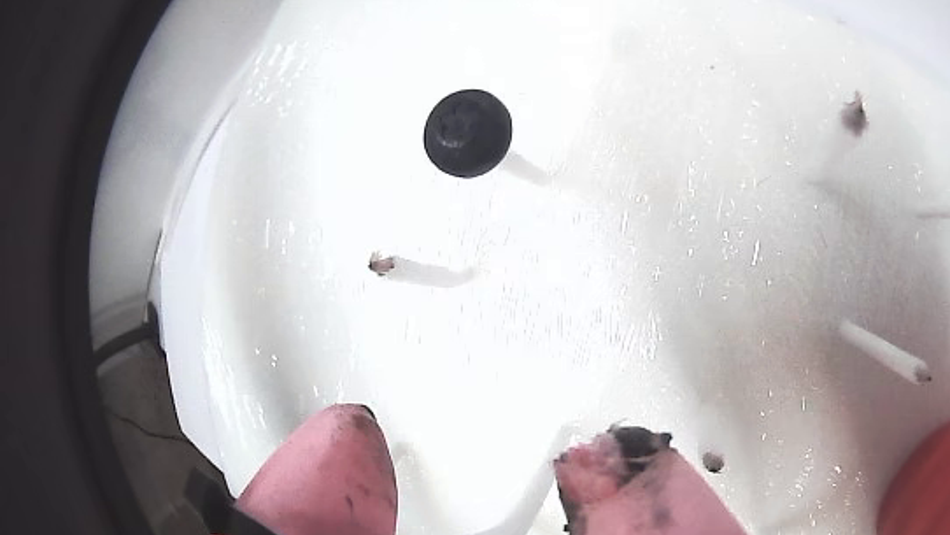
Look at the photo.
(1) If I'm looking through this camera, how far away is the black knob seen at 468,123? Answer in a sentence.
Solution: Relative to the camera, the black knob seen at 468,123 sits at a depth of 156 mm.
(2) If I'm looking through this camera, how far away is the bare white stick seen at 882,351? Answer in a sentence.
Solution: Relative to the camera, the bare white stick seen at 882,351 sits at a depth of 151 mm.
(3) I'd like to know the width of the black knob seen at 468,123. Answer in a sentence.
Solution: To grasp the black knob seen at 468,123, the gripper must open about 22 mm.
